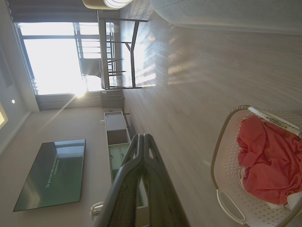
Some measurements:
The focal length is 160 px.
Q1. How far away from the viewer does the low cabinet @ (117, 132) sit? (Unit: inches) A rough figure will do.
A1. About 96 in.

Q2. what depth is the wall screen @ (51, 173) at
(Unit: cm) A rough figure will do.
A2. About 229 cm.

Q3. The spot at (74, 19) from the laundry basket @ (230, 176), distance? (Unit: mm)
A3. About 3856 mm.

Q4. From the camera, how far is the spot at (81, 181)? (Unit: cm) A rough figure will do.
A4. About 220 cm.

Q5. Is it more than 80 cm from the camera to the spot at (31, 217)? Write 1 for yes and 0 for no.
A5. 1

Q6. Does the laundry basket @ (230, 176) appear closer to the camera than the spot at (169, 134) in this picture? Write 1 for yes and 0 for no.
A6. 1

